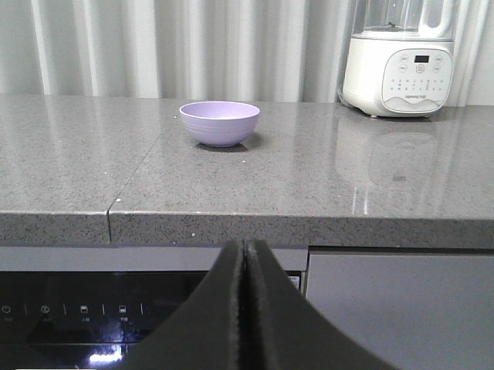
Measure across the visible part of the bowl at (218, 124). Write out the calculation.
Actual size ≈ 11.4 cm
Edges: (184, 124), (255, 124)
Size in the image = 255 - 184 = 71 px
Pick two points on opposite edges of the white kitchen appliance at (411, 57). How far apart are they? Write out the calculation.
Actual size ≈ 22.0 cm
Edges: (348, 54), (452, 60)
Size in the image = sqrt((452 - 348)^2 + (60 - 54)^2) = 104 px
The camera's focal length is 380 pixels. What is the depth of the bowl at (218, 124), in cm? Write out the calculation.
Distance from the camera = focal length * actual size / size in the image = 380 * 11.4 / 71 = 61.0 cm
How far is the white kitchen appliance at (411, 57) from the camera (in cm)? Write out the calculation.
Distance from the camera = focal length * actual size / size in the image = 380 * 22.0 / 104 = 80.4 cm
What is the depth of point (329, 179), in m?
0.524
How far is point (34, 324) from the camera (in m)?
0.481
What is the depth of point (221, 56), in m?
1.008
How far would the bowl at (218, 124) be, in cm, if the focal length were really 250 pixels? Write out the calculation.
Distance from the camera = focal length * actual size / size in the image = 250 * 11.4 / 71 = 40.1 cm
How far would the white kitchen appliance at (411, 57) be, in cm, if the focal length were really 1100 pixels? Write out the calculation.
Distance from the camera = focal length * actual size / size in the image = 1100 * 22.0 / 104 = 232.7 cm
